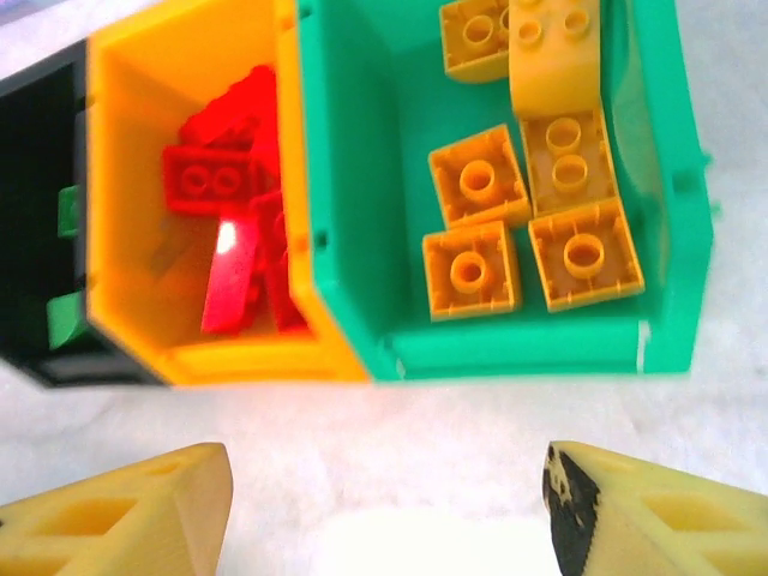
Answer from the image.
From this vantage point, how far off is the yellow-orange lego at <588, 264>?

roughly 16.8 cm

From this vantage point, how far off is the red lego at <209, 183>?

roughly 25.4 cm

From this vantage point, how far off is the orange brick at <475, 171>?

roughly 18.5 cm

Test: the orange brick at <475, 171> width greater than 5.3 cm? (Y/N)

N

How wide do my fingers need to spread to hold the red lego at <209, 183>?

roughly 3.5 cm

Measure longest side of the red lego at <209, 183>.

roughly 5.2 cm

